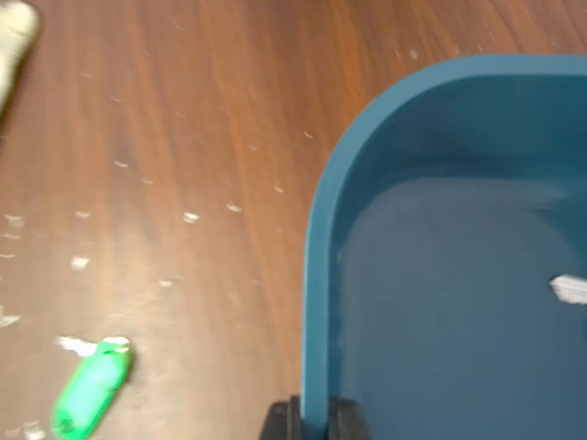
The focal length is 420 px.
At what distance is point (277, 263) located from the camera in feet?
0.674

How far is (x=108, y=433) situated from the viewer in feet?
0.681

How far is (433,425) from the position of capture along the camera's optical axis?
0.159 m

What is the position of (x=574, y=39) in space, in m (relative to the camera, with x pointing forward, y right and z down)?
(0.197, 0.135, -0.081)

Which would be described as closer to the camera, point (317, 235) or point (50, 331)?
point (317, 235)

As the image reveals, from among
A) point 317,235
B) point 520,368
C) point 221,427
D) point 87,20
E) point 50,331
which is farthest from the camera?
point 87,20

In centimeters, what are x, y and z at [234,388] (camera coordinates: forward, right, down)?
(19.9, -2.7, 7.2)

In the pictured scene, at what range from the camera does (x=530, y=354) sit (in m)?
0.162

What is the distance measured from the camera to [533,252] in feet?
0.552

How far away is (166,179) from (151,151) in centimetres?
1.9

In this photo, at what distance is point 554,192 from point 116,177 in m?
0.214

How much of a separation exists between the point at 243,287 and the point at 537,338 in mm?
125

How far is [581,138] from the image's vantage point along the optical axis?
0.143 metres

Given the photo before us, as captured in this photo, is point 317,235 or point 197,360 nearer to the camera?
point 317,235

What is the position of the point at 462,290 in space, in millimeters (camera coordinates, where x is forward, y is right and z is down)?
(167, 66, 25)

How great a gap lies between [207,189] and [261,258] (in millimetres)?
46

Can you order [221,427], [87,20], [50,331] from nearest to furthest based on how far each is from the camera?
[221,427] → [50,331] → [87,20]

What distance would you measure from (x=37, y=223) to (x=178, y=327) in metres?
0.105

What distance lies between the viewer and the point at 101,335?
218mm

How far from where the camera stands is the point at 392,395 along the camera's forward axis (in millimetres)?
161

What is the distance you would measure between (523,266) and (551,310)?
1.8 centimetres

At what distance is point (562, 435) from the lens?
6.20 inches
